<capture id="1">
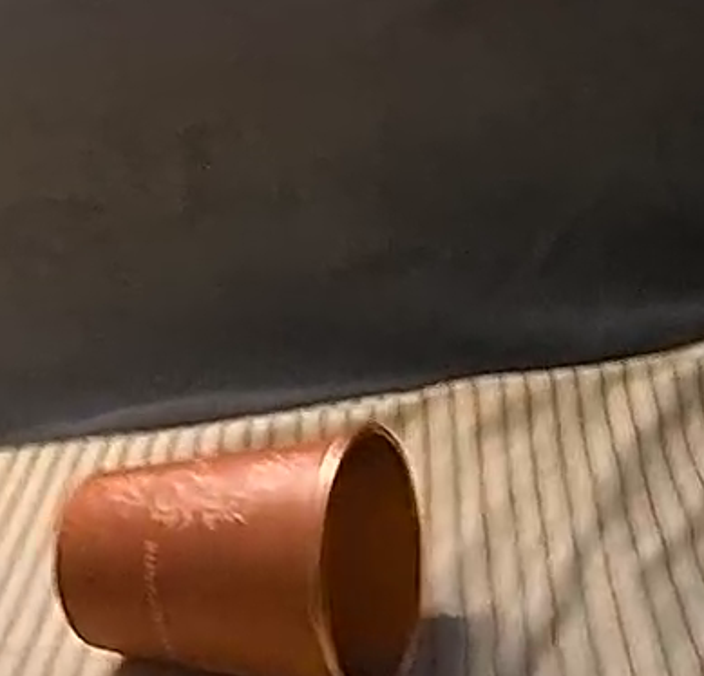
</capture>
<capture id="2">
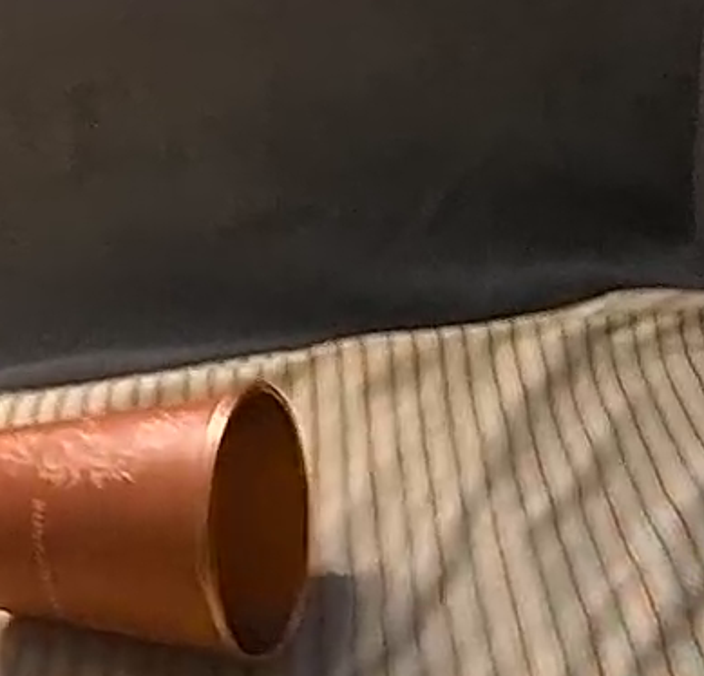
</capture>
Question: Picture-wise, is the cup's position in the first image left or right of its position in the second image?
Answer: right

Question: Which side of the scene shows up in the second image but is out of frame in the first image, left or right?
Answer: right

